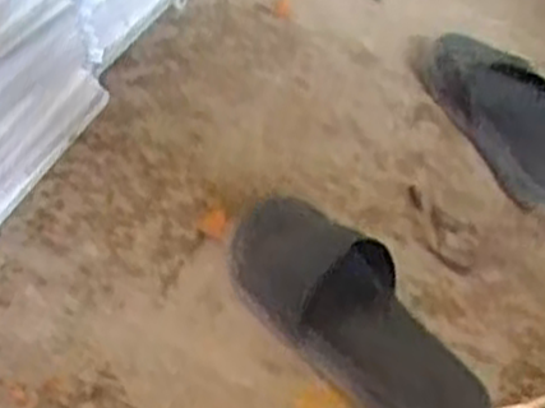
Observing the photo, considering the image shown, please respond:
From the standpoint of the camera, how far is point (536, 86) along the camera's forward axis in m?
1.18

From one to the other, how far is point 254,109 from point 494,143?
0.823 ft

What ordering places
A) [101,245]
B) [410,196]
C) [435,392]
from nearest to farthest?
[435,392]
[101,245]
[410,196]

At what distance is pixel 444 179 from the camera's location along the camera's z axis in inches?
41.50

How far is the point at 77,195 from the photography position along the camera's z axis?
0.94 metres

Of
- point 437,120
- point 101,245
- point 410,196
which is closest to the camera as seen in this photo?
point 101,245

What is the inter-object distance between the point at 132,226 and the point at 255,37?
1.304 feet

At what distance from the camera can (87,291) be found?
0.85m

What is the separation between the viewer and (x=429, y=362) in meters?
0.83

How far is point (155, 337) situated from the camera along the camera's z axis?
0.82 m

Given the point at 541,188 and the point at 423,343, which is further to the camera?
the point at 541,188

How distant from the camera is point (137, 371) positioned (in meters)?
0.80

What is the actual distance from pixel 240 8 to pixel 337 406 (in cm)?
63.6

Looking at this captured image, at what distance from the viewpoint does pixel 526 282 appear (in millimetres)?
927

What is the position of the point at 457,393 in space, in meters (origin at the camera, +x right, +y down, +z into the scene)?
(0.142, 0.147, 0.815)

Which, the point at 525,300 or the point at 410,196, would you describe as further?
the point at 410,196

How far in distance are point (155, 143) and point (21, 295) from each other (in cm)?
24.9

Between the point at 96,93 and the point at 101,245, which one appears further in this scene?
the point at 96,93

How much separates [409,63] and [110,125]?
0.37 meters

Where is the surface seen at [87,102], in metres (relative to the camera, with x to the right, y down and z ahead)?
(-0.191, -0.105, 1.026)

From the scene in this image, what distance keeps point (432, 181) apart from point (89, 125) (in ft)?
1.14

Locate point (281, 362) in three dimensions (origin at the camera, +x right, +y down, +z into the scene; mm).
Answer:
(6, 126, 809)

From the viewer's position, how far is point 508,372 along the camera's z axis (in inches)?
33.26
